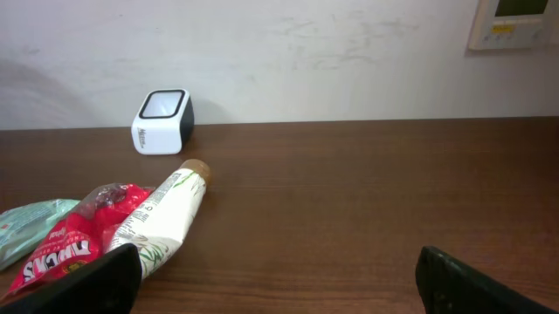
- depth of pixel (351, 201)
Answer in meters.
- about 0.382 m
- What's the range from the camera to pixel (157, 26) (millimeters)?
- about 547 mm
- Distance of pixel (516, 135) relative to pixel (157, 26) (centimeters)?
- about 72.0 cm
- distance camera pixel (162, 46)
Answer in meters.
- about 0.565 m
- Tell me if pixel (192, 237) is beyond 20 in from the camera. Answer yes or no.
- no
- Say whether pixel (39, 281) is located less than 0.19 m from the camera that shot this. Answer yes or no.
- no
